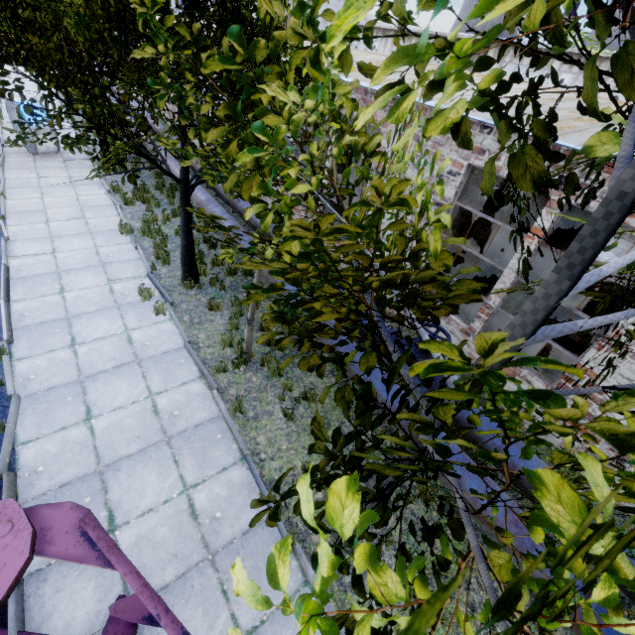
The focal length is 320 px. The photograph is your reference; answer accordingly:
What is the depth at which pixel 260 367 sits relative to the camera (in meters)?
7.05

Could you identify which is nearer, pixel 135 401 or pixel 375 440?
pixel 375 440

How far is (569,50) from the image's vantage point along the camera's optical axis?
2055cm

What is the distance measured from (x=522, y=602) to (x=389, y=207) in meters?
2.41

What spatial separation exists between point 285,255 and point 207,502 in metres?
4.45

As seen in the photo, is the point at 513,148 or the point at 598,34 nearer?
the point at 598,34

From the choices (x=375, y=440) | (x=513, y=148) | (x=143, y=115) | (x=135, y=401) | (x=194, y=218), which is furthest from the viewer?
(x=194, y=218)

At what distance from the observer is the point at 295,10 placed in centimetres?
169

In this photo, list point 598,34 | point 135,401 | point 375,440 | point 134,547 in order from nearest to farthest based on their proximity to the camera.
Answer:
point 598,34
point 375,440
point 134,547
point 135,401

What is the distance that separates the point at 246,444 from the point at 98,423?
102 inches

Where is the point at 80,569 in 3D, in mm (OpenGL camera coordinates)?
(-3037, -3228, -4074)

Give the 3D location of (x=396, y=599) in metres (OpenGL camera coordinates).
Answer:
(0.40, -1.43, -1.61)

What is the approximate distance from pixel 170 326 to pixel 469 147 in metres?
7.52

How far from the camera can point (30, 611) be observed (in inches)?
146

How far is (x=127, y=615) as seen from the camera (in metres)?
3.73

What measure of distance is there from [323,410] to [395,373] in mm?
5366

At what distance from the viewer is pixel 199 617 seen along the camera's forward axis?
3941 mm

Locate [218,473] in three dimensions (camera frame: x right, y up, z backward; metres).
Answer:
(-1.63, -2.58, -5.24)

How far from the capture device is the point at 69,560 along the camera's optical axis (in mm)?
1848

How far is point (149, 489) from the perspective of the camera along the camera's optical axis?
491 cm

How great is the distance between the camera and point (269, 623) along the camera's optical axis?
3979 millimetres

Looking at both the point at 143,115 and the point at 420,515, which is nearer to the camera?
the point at 420,515

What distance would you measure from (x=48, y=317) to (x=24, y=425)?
284 centimetres
